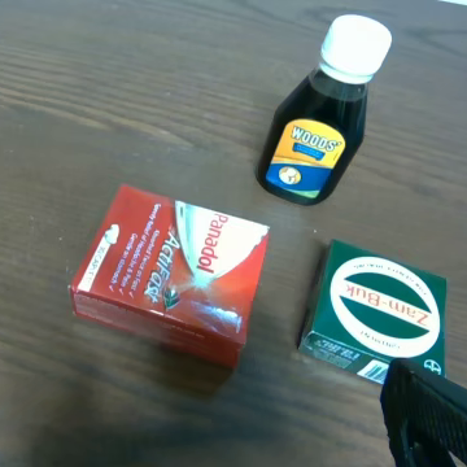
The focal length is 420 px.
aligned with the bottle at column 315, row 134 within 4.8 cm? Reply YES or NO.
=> NO
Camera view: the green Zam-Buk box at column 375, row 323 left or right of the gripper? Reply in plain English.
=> For alignment with the green Zam-Buk box at column 375, row 323, the direction of travel is right.
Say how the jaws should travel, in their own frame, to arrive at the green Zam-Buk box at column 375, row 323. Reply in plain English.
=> Measured from the fingertips in the gripper's own frame, the green Zam-Buk box at column 375, row 323 lies 10.0 cm right, 5.8 cm down and 9.6 cm forward.
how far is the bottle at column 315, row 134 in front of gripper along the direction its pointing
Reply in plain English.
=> Ignoring sideways offset, the bottle at column 315, row 134 is ahead of the fingertips along the gripper's pointing direction by 16.8 cm.
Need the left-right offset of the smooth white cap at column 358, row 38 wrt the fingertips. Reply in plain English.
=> Measured sideways from the fingers, the position of the smooth white cap at column 358, row 38 is 9.0 cm right.
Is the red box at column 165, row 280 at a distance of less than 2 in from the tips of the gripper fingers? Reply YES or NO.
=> NO
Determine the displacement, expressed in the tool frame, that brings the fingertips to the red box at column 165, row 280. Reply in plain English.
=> The hand-frame displacement from the fingertips to the red box at column 165, row 280 is 0.3 cm left, 3.8 cm down and 10.3 cm forward.
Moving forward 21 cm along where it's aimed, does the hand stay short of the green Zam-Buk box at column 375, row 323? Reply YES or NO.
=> NO
